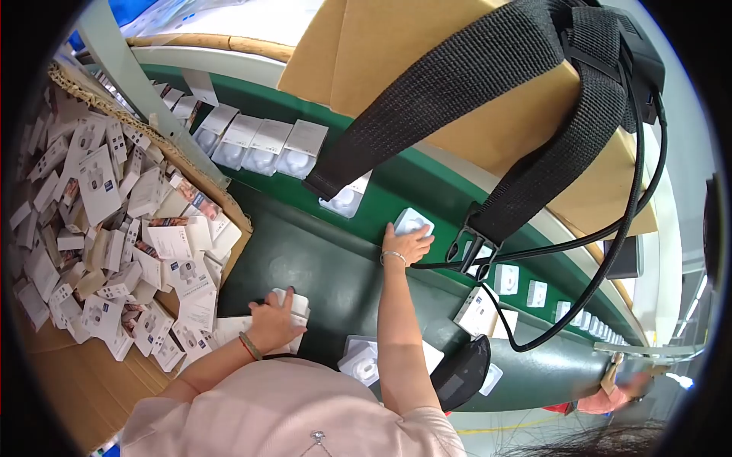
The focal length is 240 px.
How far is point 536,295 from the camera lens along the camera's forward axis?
61.9 cm

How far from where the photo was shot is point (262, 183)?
0.525 metres

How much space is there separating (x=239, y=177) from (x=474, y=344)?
29.77 inches

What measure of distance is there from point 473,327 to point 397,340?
335mm

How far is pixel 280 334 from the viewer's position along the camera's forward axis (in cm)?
37.8

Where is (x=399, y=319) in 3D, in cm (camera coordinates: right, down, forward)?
(6.0, 14.8, 37.2)

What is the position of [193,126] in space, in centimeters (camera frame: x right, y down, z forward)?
(-49.8, -30.6, 49.8)

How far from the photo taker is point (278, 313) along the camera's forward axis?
1.338 ft

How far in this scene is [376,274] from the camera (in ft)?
1.845

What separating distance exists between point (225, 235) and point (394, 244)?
1.235ft

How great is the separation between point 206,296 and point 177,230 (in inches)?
5.76

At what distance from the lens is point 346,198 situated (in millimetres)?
548

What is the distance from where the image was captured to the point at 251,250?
50.7cm

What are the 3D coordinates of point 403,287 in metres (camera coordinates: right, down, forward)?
(0.072, 0.105, 0.423)

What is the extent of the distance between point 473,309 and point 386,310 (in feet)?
0.996

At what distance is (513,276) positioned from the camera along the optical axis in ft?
1.984

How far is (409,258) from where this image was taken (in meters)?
0.512
